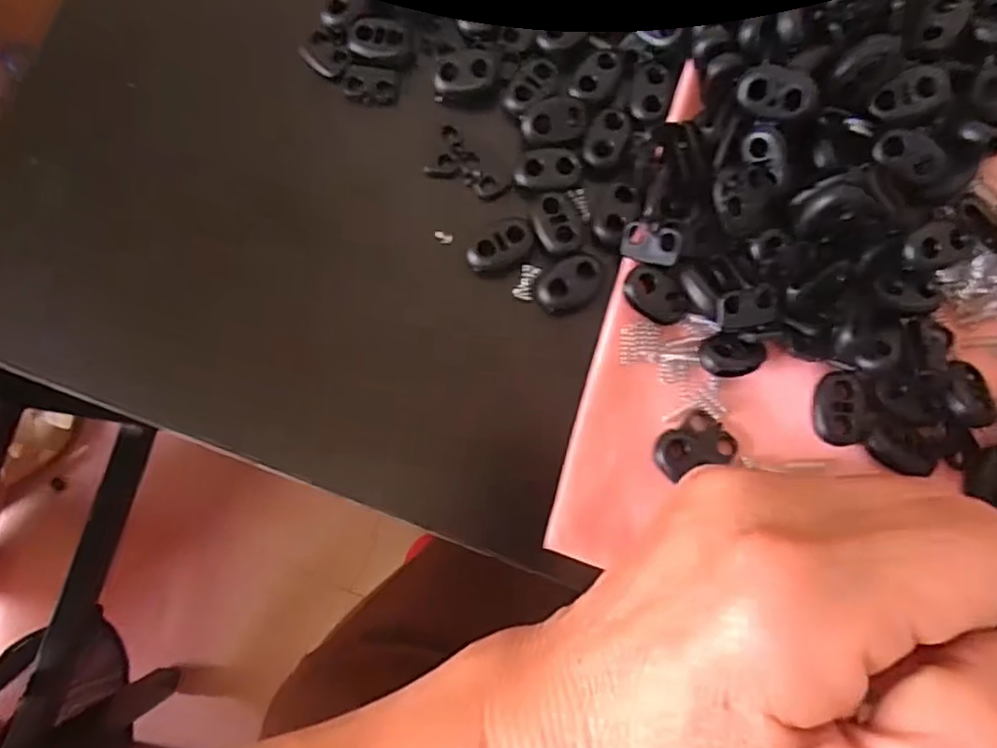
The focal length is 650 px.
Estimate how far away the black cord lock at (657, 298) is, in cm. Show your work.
Endpoints: (629, 273), (684, 317)
True span ≈ 2.2 cm
Span in the image = √((684 - 629)² + (317 - 273)²) = 70 px
Depth = focal length × true span / span in the image = 650 × 2.2 / 70 = 20.4 cm
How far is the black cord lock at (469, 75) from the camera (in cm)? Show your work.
Endpoints: (434, 73), (497, 73)
True span ≈ 2.0 cm
Span in the image = 497 - 434 = 63 px
Depth = focal length × true span / span in the image = 650 × 2.0 / 63 = 20.6 cm
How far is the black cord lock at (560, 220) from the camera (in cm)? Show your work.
Endpoints: (556, 192), (556, 255)
True span ≈ 2.0 cm
Span in the image = 255 - 192 = 63 px
Depth = focal length × true span / span in the image = 650 × 2.0 / 63 = 20.6 cm
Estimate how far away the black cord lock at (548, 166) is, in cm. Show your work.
Endpoints: (515, 171), (581, 171)
True span ≈ 2.1 cm
Span in the image = 581 - 515 = 66 px
Depth = focal length × true span / span in the image = 650 × 2.1 / 66 = 20.7 cm
